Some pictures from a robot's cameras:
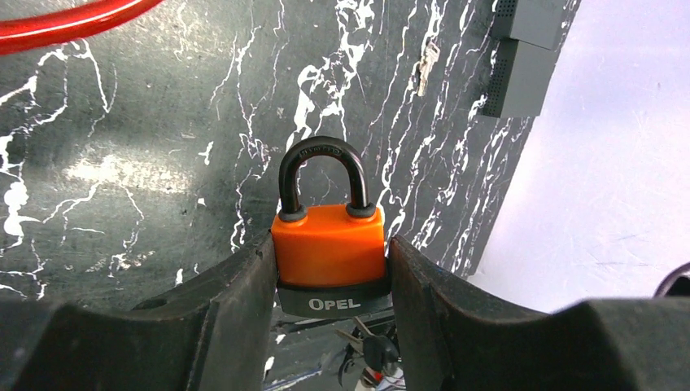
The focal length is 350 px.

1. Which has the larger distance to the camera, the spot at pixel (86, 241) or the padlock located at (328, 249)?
The spot at pixel (86, 241).
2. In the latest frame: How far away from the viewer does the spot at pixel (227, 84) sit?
23.2 centimeters.
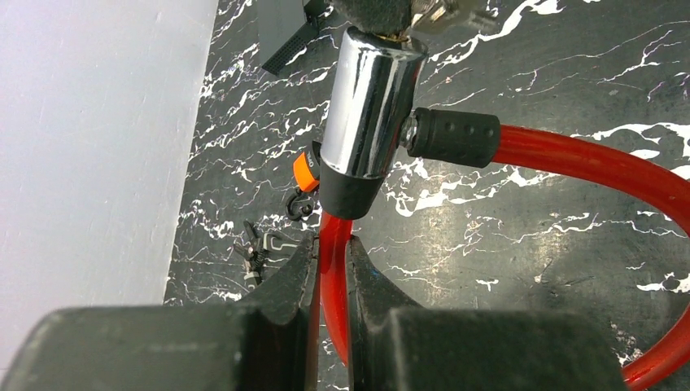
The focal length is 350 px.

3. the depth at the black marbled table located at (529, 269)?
24.4 centimeters.
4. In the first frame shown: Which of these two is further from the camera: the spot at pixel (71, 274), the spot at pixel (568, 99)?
The spot at pixel (568, 99).
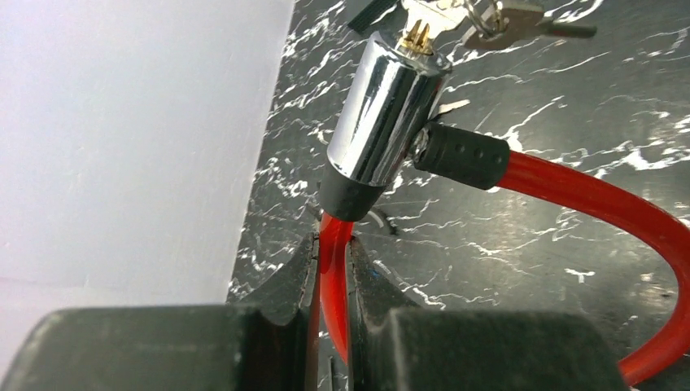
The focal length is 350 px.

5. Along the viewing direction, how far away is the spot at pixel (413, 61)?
9.1 centimeters.
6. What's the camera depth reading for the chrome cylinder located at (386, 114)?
9.8 centimeters.
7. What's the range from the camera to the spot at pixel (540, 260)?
25.5 centimeters.
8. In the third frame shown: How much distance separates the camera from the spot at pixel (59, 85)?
52.0 centimeters.
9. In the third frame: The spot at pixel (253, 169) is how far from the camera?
70.1 centimeters.
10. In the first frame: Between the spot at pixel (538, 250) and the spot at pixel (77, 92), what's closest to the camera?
The spot at pixel (77, 92).
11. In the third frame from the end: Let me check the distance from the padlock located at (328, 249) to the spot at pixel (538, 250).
64.6 centimeters.
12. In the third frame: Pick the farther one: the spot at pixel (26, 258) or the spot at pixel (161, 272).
The spot at pixel (161, 272).
